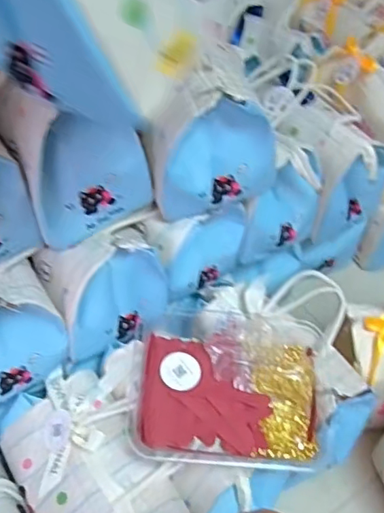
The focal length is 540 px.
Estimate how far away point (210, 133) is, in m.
0.666
